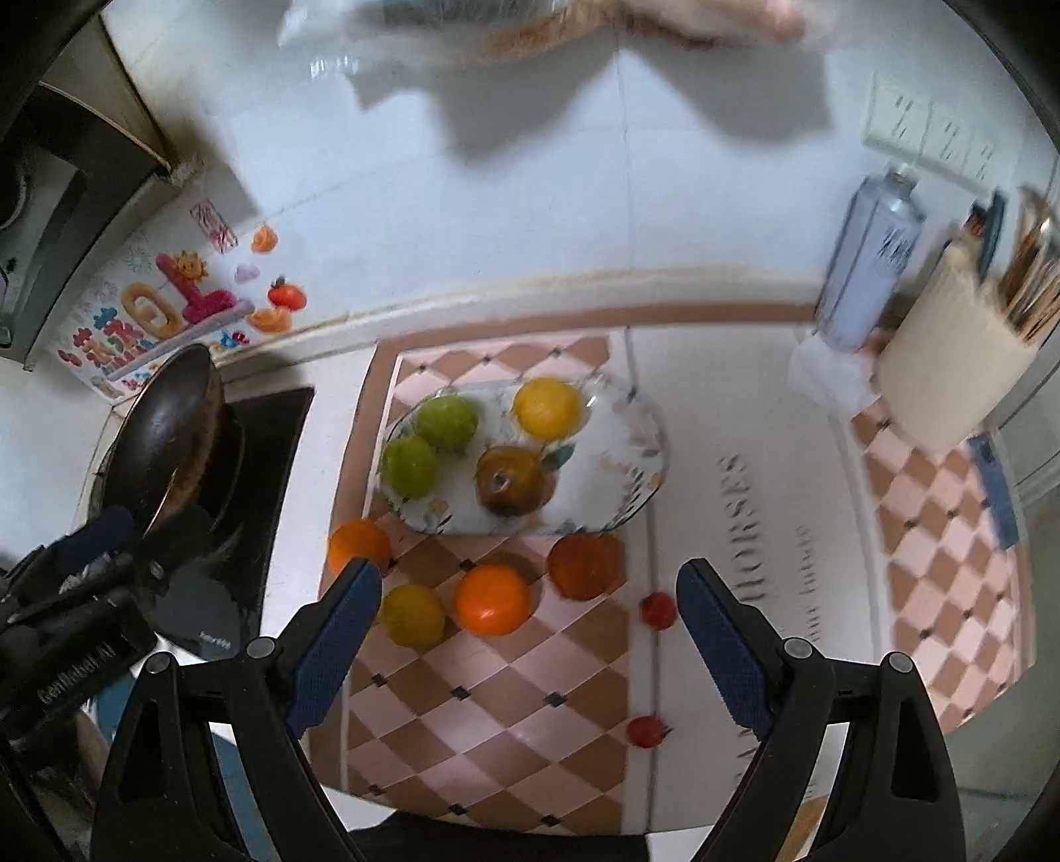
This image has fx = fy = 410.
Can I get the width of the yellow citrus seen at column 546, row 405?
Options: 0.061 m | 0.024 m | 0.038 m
0.061 m
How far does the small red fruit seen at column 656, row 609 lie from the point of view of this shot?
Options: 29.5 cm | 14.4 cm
29.5 cm
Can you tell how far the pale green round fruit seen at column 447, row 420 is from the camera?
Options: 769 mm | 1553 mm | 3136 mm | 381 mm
381 mm
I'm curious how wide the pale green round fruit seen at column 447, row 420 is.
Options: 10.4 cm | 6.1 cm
6.1 cm
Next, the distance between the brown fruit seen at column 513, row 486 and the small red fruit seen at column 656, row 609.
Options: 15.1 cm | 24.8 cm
15.1 cm
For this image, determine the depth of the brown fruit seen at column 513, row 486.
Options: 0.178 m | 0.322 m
0.322 m
